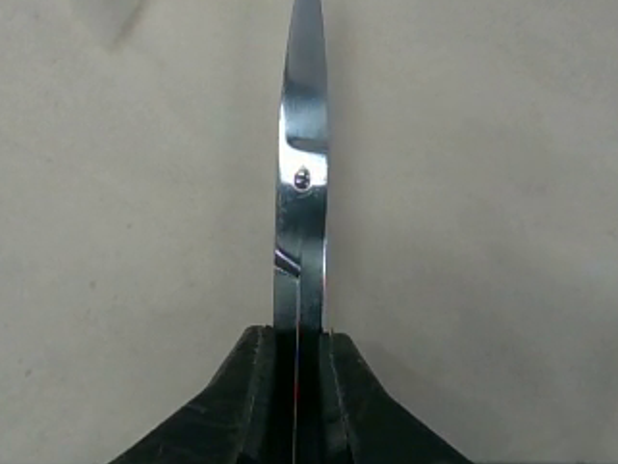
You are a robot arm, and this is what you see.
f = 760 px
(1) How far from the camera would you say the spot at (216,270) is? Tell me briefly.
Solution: Somewhere near 166 mm.
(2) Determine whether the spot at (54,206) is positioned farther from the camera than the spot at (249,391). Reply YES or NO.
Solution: YES
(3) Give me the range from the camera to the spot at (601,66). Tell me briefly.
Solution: Depth: 167 mm.
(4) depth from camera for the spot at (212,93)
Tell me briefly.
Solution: It's about 171 mm away.
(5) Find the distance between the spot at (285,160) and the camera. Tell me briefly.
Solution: I'd estimate 159 mm.
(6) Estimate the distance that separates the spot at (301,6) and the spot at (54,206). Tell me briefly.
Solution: Around 71 mm.
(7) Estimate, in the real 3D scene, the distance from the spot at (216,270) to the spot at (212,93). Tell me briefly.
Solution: The distance is about 40 mm.
